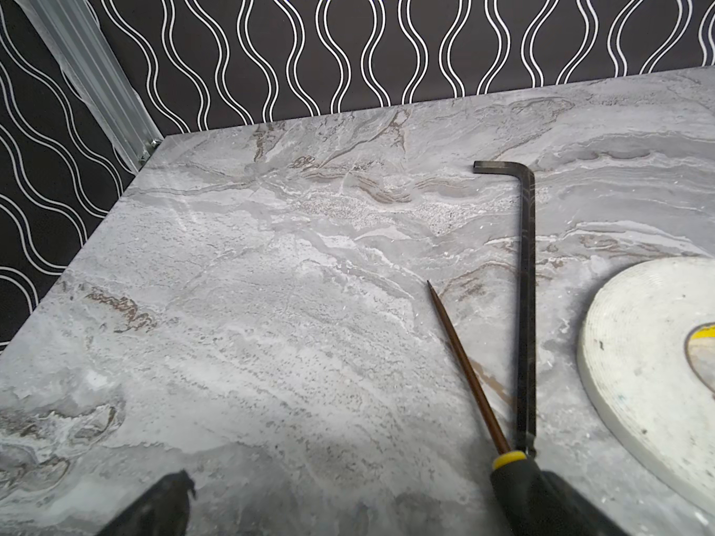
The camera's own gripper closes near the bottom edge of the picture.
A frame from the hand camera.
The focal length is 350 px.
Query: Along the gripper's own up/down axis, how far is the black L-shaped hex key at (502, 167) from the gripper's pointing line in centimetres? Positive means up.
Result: +5.0
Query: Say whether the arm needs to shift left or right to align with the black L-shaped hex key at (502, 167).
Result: right
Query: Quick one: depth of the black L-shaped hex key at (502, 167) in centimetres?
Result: 25.9
